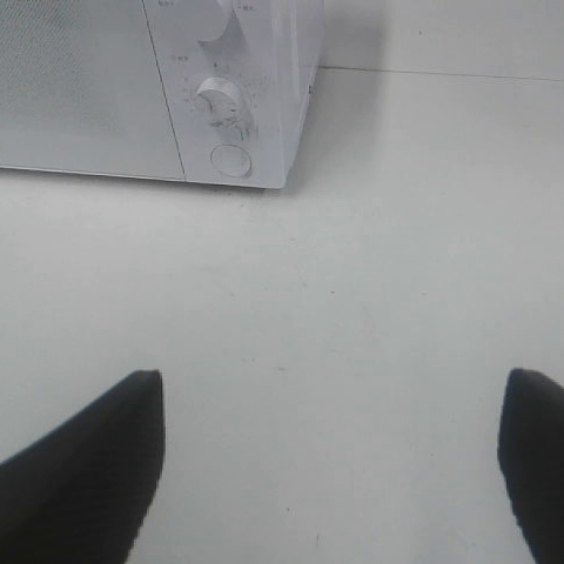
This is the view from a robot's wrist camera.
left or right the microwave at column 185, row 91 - left
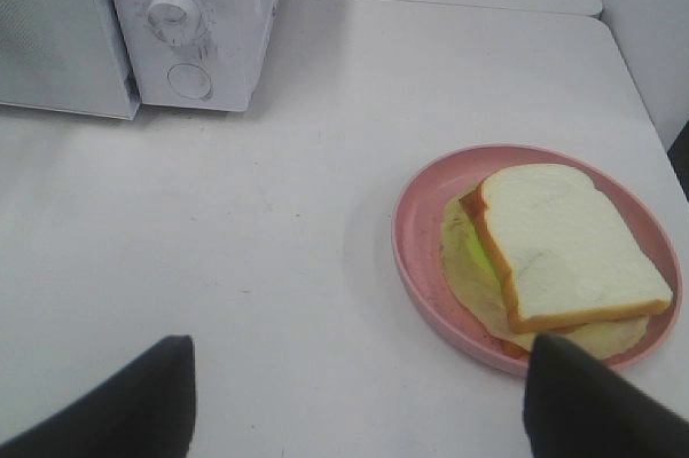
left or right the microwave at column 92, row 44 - left
